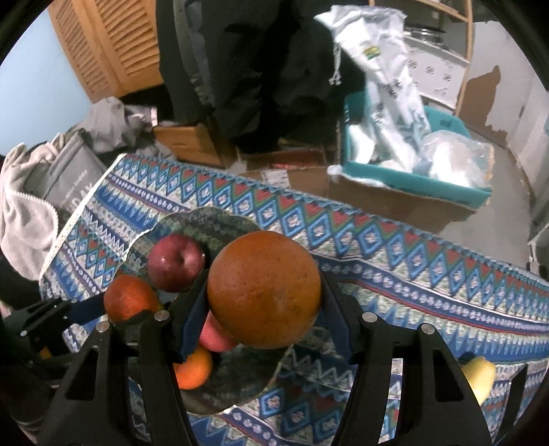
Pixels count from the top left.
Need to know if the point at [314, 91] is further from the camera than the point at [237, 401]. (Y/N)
Y.
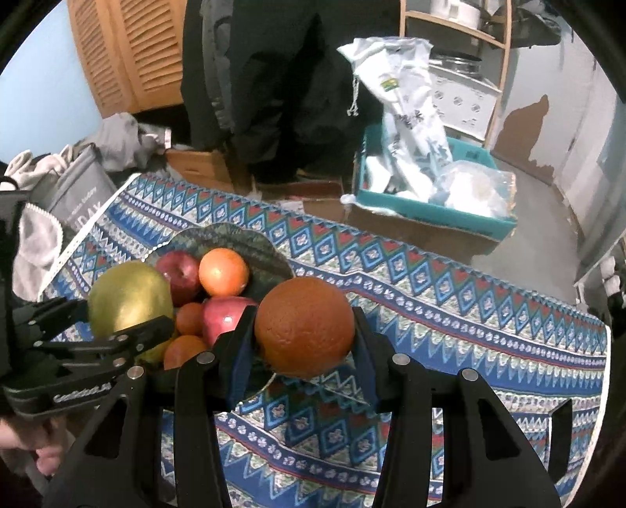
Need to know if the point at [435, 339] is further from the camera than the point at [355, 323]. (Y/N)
Y.
